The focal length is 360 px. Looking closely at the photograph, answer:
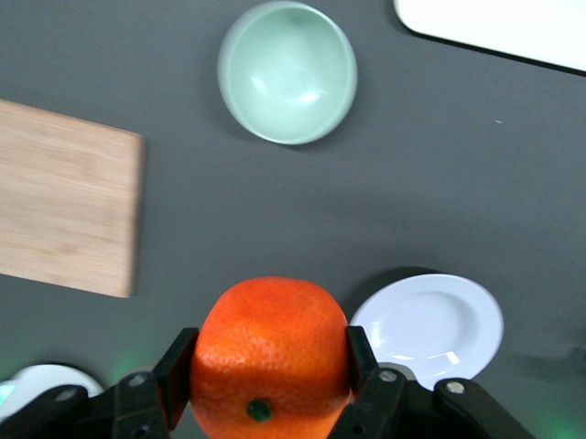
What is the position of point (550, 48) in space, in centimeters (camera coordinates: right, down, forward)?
(28.5, -19.6, 39.4)

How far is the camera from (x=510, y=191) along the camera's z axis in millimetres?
462

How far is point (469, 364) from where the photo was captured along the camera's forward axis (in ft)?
1.781

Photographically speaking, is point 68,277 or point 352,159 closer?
point 352,159

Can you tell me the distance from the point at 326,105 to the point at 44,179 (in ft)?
1.190

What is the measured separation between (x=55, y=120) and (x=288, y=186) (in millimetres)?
290

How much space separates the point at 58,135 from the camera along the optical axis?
0.423m

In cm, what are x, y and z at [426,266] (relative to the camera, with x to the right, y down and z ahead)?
(18.7, 6.2, 50.7)

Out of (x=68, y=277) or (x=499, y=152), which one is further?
(x=68, y=277)

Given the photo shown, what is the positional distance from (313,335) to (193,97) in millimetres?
369

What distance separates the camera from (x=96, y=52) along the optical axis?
403 mm

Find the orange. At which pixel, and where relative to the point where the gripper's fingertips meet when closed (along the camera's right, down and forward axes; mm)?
(265,357), offset (0, -15, -39)

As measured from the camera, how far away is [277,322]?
134mm

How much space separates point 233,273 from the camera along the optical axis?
510mm

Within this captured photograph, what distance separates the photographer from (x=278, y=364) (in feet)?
0.411

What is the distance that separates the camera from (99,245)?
0.479m

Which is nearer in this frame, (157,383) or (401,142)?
(157,383)

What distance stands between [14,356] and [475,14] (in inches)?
31.75
